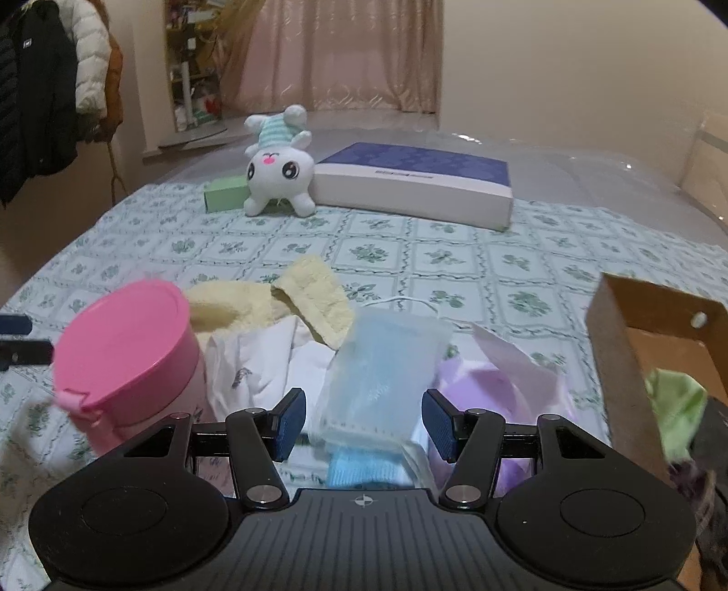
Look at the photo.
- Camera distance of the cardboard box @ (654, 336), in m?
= 0.301
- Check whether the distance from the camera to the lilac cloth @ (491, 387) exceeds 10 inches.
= No
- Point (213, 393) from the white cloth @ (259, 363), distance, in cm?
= 7.7
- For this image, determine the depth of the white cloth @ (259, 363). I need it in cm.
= 25.2
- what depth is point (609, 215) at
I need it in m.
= 0.576
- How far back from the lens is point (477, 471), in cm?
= 6.8
